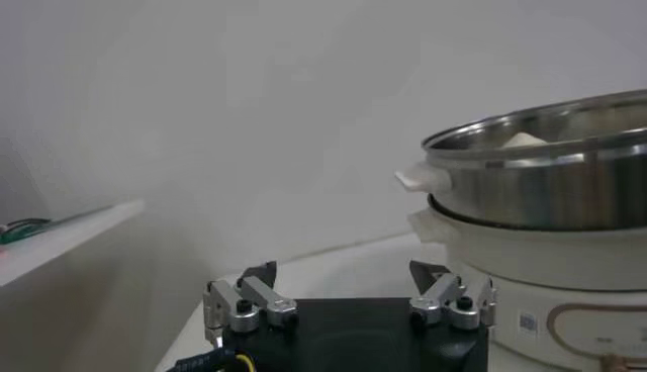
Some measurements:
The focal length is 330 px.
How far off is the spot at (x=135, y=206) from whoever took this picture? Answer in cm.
The camera is 63.4 cm from the spot at (x=135, y=206).

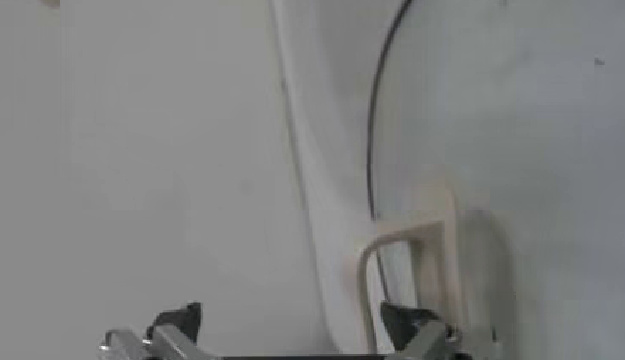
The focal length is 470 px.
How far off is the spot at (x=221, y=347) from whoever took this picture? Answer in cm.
The camera is 58.5 cm from the spot at (x=221, y=347).

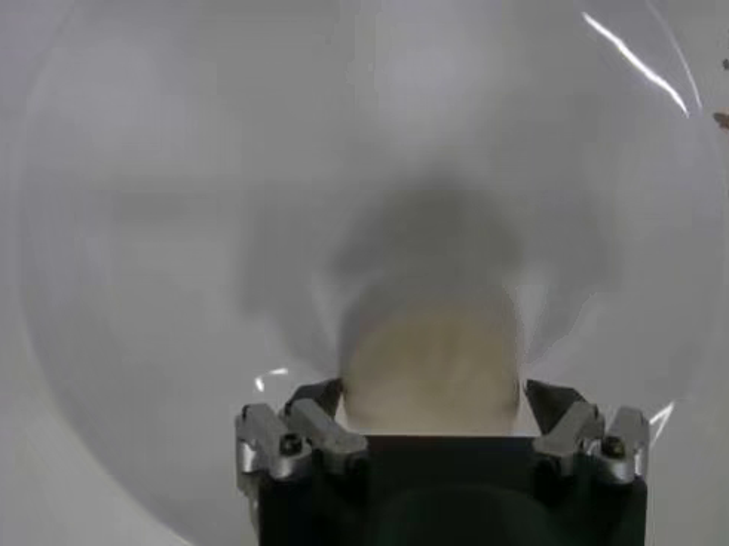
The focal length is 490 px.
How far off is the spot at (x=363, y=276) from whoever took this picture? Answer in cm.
The camera is 23.2 cm from the spot at (x=363, y=276).

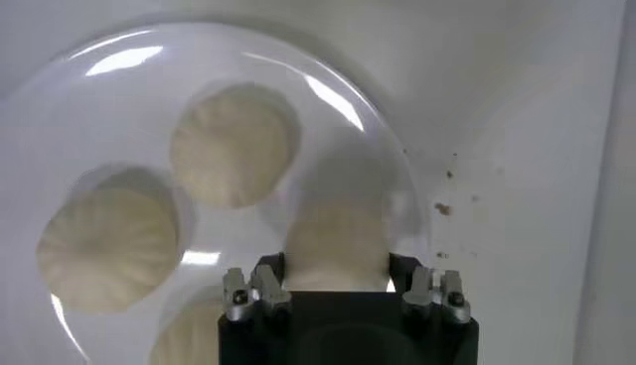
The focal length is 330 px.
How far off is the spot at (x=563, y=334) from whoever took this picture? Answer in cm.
The camera is 27.0 cm from the spot at (x=563, y=334).

